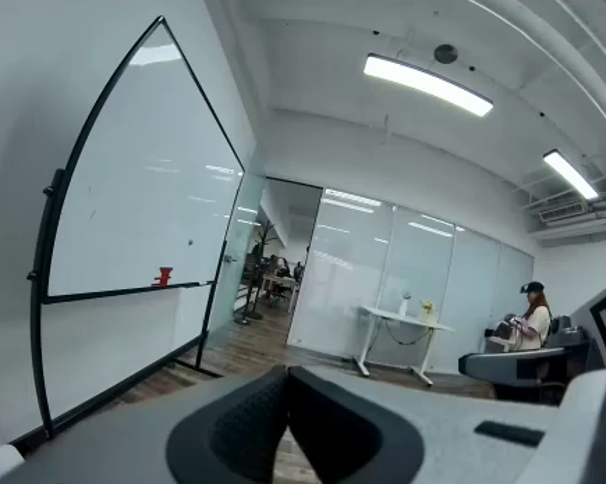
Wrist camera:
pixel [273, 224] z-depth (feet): 11.9
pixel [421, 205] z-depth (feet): 10.0
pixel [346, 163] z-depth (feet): 10.2
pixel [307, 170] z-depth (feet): 10.2
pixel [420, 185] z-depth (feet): 10.2
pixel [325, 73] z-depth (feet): 7.7
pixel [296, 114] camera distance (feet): 10.5
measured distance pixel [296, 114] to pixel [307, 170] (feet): 3.4
